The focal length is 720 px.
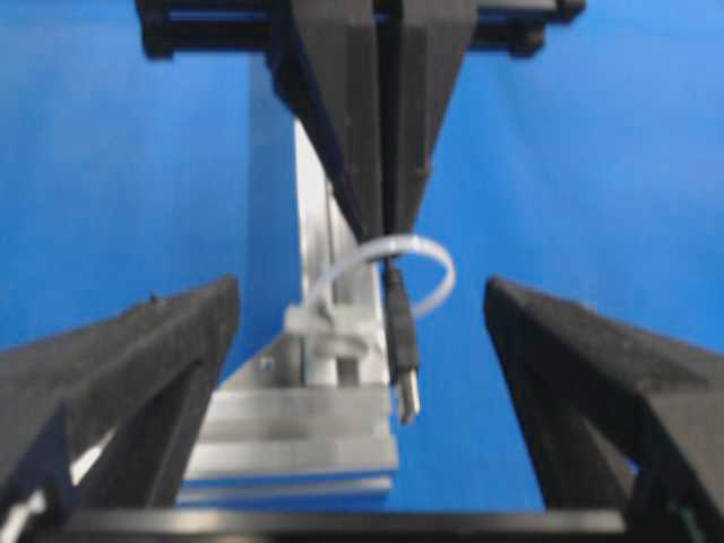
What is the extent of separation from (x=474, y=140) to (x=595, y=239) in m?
0.078

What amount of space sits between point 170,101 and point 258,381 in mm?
177

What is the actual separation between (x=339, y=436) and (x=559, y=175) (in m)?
0.185

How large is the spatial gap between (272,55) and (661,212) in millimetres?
211

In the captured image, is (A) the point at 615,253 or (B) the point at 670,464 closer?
(B) the point at 670,464

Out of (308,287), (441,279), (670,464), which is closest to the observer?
(670,464)

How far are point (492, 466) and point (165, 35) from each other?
0.186 m

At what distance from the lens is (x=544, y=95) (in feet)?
1.272

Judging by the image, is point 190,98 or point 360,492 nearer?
point 360,492

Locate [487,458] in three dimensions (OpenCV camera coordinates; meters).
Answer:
(0.050, 0.070, 0.263)

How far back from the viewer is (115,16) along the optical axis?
1.298 feet

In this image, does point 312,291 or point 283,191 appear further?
point 283,191

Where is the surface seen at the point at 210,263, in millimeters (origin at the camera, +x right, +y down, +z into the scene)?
(-59, -2, 304)

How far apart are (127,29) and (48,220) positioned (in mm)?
135

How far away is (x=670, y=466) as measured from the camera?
0.255 ft

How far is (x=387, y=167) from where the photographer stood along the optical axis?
221mm

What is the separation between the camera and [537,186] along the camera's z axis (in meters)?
0.348

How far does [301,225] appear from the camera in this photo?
0.957ft

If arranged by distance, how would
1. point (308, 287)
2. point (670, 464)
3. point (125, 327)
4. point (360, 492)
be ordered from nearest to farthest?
point (670, 464)
point (125, 327)
point (360, 492)
point (308, 287)

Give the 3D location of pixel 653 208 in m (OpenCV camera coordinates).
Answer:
(0.146, -0.028, 0.345)

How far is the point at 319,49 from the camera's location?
202 millimetres

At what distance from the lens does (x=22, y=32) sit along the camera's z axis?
38.2cm

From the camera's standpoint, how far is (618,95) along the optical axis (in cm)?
39.3
